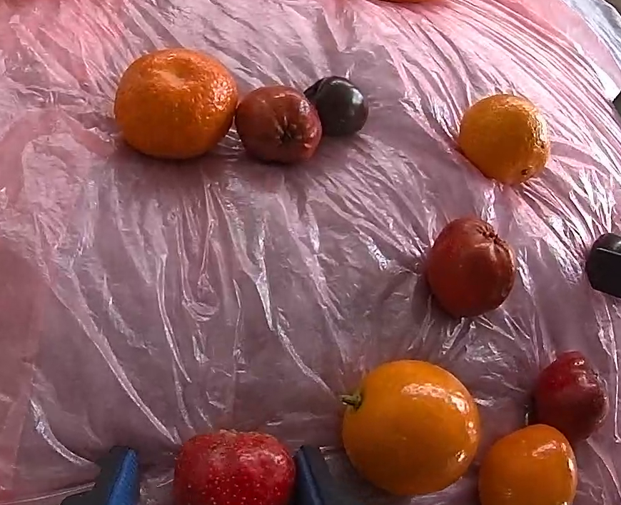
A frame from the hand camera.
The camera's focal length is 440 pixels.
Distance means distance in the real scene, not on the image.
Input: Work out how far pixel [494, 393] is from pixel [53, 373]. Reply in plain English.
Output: Pixel [494, 393] and pixel [53, 373] sit about 143 millimetres from each other.
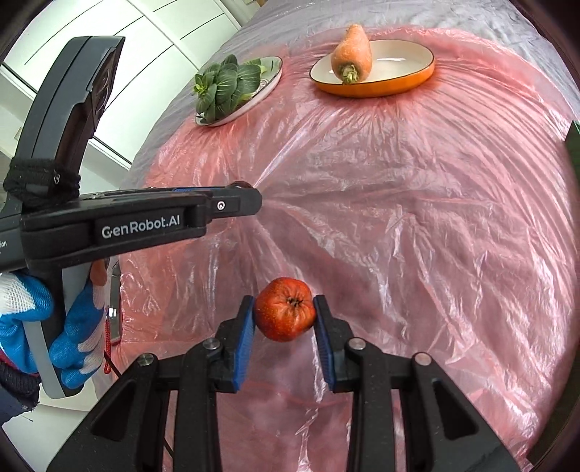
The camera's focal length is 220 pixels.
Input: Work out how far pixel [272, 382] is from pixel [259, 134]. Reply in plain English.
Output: Pixel [272, 382] and pixel [259, 134] sit about 248 millimetres from each other.
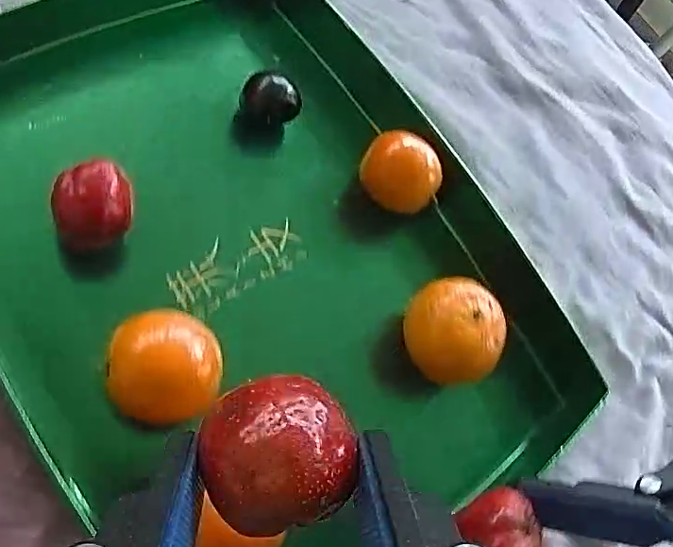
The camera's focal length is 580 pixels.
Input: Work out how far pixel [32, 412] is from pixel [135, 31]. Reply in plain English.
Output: Pixel [32, 412] and pixel [135, 31] sit about 195 millimetres from each other.
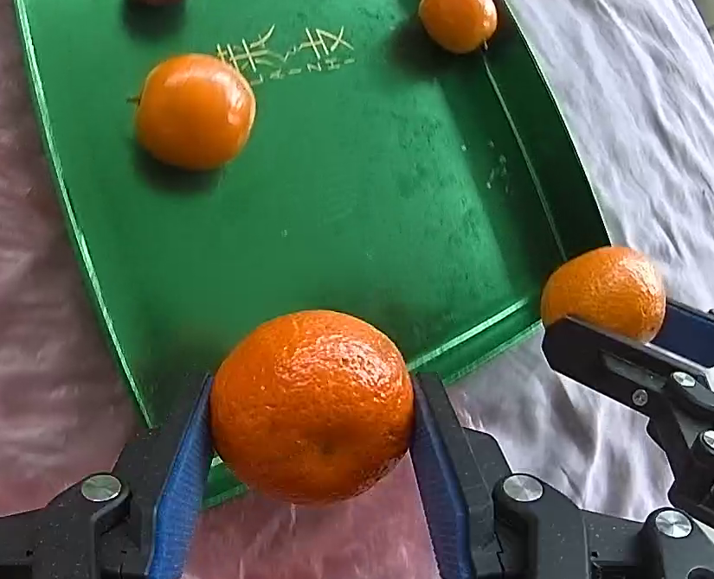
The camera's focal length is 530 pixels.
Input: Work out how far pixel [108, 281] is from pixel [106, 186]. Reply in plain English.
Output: Pixel [108, 281] and pixel [106, 186] sit about 34 millimetres from each other.
